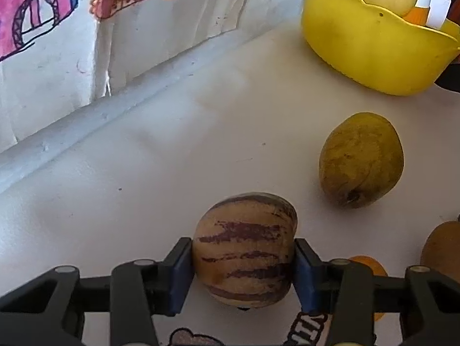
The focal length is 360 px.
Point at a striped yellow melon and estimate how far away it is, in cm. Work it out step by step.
Pixel: (242, 242)
Edge pixels: (237, 306), (249, 193)
Apparent size = √((249 - 237)² + (306 - 193)²) = 114 px
Actual size ≈ 4.6 cm
Depth = focal length · actual size / apparent size = 360 · 4.6 / 114 = 14.5 cm
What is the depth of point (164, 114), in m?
0.243
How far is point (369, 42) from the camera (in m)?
0.306
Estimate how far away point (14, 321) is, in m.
0.061
